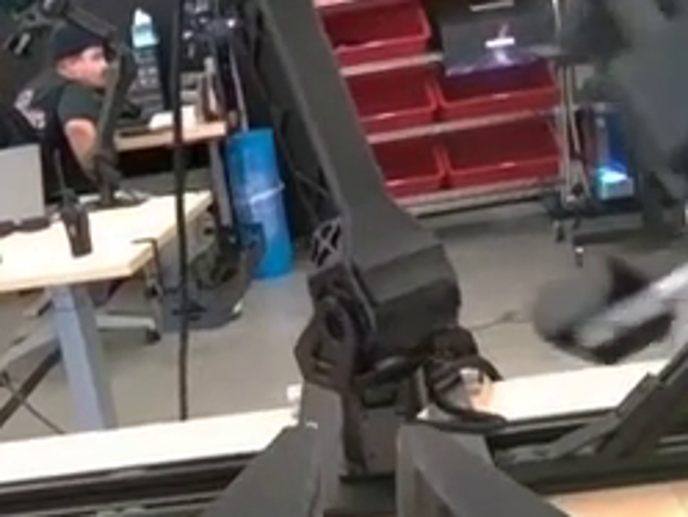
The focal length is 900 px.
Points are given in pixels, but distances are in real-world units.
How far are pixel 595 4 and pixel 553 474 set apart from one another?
30.3 centimetres

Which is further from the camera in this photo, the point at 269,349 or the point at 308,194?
the point at 269,349

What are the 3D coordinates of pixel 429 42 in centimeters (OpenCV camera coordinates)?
(36.1, -92.6, 397.4)

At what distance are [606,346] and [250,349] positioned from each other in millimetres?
2873

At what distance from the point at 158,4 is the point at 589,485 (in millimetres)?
4147

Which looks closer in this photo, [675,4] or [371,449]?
[675,4]

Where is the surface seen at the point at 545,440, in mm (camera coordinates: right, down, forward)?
(130, 120, 587)

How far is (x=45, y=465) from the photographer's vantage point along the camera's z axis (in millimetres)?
658

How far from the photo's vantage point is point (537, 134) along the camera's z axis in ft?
13.312

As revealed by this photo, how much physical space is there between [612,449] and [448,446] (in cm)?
47.7

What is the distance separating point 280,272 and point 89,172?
1.620 m

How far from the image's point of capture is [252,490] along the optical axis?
0.085m

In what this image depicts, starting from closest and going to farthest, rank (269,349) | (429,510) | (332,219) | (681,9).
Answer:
(429,510) → (681,9) → (332,219) → (269,349)

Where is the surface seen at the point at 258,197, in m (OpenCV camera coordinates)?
(-0.350, -0.239, 3.604)

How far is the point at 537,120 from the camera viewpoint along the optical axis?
4044 millimetres

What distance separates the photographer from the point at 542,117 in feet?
13.199

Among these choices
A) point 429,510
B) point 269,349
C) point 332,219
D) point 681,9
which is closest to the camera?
point 429,510

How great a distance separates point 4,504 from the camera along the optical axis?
23.63 inches

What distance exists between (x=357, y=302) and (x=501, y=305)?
2858 mm

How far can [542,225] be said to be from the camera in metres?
4.168

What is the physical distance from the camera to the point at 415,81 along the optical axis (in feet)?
13.192

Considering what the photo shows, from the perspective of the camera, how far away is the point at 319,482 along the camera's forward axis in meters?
0.089

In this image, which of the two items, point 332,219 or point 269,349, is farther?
point 269,349
